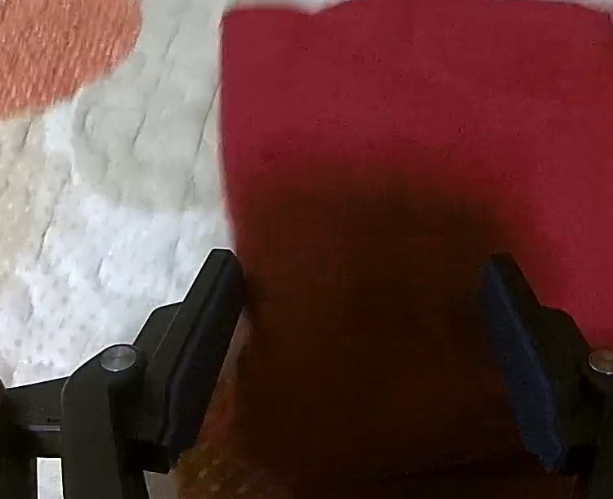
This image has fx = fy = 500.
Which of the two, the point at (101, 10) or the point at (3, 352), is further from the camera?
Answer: point at (101, 10)
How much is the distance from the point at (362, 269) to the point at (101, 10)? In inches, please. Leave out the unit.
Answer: 6.1
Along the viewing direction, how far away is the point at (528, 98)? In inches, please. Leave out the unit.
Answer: 6.7
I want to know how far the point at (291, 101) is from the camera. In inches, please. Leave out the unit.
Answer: 6.2
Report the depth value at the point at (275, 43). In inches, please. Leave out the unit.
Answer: 6.4
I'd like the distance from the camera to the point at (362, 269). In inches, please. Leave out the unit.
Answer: 5.5
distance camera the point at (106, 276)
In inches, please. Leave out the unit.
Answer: 5.8
